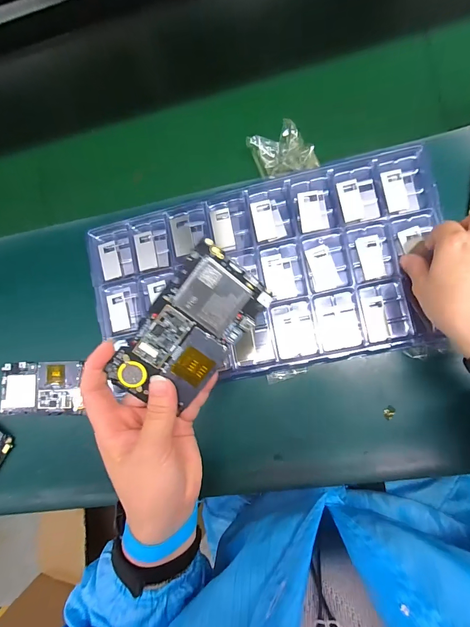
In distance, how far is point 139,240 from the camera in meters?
0.396

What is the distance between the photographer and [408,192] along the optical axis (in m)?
0.354

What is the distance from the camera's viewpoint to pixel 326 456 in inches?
13.20

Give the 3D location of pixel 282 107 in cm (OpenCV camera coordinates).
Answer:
(9.0, -37.2, 63.8)

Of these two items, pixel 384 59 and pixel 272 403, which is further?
pixel 384 59

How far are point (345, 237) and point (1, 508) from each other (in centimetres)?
52.5

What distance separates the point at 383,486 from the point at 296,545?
24.8cm

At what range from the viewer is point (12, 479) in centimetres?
40.2

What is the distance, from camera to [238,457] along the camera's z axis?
34.8 centimetres

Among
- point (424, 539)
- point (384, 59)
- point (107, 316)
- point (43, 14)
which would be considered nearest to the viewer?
point (424, 539)

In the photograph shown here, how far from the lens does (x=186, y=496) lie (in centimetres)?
22.9

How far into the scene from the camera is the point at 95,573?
0.260m

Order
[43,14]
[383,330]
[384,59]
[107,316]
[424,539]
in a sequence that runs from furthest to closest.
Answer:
1. [384,59]
2. [43,14]
3. [107,316]
4. [383,330]
5. [424,539]

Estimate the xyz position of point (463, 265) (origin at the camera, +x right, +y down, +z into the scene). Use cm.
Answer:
(18.1, -3.6, 25.5)

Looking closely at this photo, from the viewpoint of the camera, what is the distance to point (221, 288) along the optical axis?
0.233m

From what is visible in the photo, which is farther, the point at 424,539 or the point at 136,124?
the point at 136,124

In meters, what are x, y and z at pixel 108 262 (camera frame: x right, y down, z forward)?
(-0.149, -0.058, 0.402)

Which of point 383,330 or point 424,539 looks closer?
point 424,539

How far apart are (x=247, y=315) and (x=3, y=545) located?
5.437 ft

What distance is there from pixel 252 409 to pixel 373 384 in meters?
0.135

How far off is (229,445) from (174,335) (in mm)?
175

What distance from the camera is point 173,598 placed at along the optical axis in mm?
245

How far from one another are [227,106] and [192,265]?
508mm
